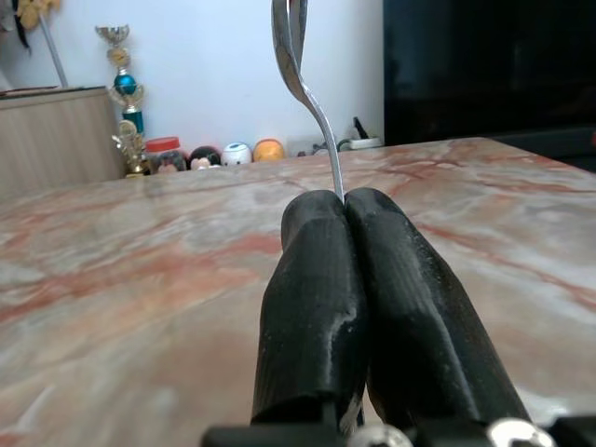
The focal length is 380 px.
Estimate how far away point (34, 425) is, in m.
0.20
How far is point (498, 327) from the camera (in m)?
0.23
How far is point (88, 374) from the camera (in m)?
0.23
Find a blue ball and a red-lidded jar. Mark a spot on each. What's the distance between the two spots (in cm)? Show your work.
Blue ball: at (125, 84), depth ≈ 114.5 cm
Red-lidded jar: at (166, 158), depth ≈ 107.2 cm
Gap across the image ≈ 28.6 cm
Depth gap = 114.5 - 107.2 = 7.3 cm
Distance = √(gap across the image² + depth gap²) = √(28.6² + 7.3²) = 29.5 cm
